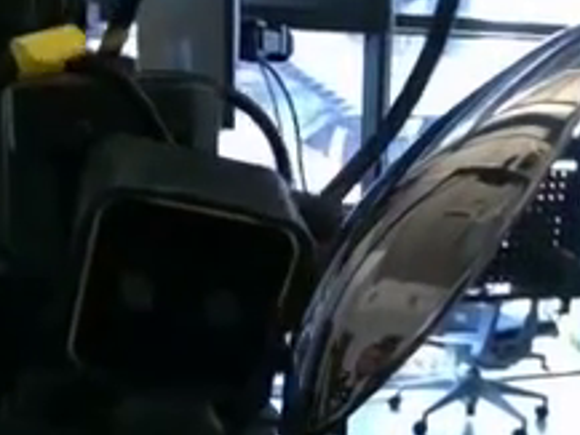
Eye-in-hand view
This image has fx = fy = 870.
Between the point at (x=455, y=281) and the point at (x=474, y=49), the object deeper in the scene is the point at (x=474, y=49).
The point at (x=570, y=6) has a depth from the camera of 403.9 cm.
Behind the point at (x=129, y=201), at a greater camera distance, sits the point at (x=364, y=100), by 363.2 cm.
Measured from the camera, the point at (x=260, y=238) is 18.0 cm away.
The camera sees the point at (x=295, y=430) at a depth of 10.0 cm.
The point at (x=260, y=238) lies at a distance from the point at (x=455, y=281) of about 8.2 cm.
